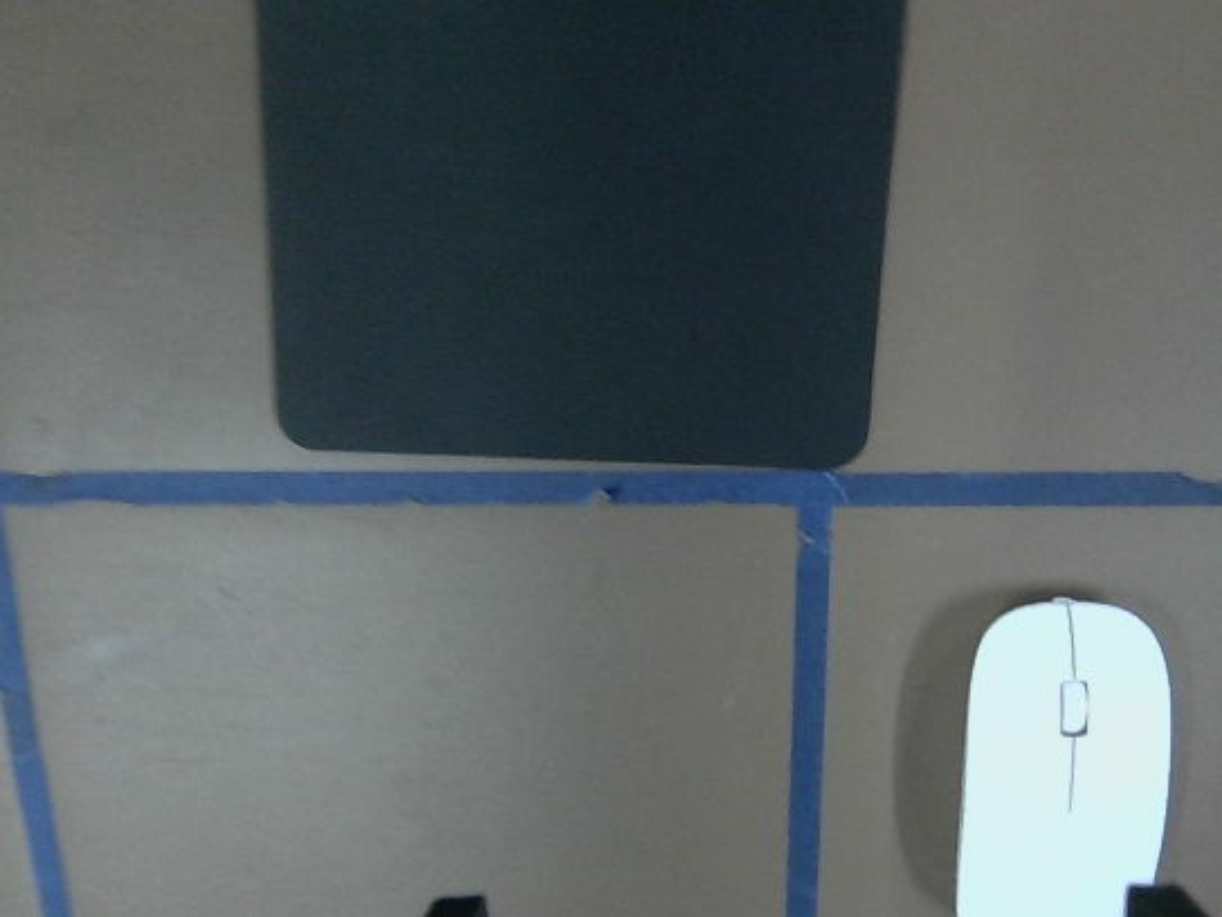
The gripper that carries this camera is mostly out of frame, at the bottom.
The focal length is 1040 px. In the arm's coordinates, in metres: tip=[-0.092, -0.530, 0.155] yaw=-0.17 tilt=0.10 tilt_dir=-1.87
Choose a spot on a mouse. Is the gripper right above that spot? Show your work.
Mouse: at (1070, 776)
Spot straight below the gripper: (771, 629)
Error right in the picture ≈ 0.084 m
Error up in the picture ≈ -0.039 m
Picture right, in the arm's axes = (cos(yaw), sin(yaw)) = (cos(-0.17), sin(-0.17)) = (0.986, -0.169)
Picture up, in the arm's axes = (-sin(yaw), cos(yaw)) = (0.169, 0.986)
Move = error right × picture right + error up × picture up = 0.084 × (0.986, -0.169) + (-0.039) × (0.169, 0.986) = (0.076, -0.053) m
Target = tip + move = (-0.092, -0.530) + (0.076, -0.053) = (-0.016, -0.583) m
Length of the move = √(0.076² + (-0.053)²) = 0.093 m
Lined up (within 0.02 m)? 0.093 ≥ 0.02, so no
